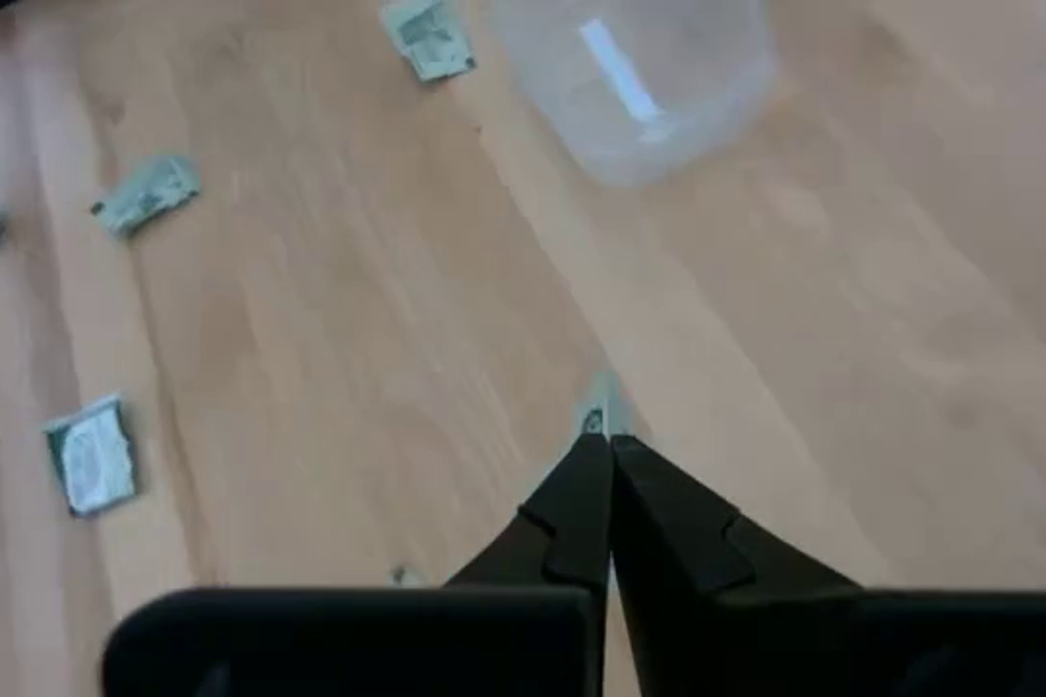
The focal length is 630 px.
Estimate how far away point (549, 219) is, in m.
0.28
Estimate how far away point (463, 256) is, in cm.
28.7
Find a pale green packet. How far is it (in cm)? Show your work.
Position in the image: (159, 186)
Edges: (100, 222), (191, 166)
Apparent size = √((191 − 100)² + (222 − 166)²) = 107 px
Physical size ≈ 5.7 cm
Depth = focal length × physical size / apparent size = 630 × 5.7 / 107 = 33.6 cm
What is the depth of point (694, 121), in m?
0.29
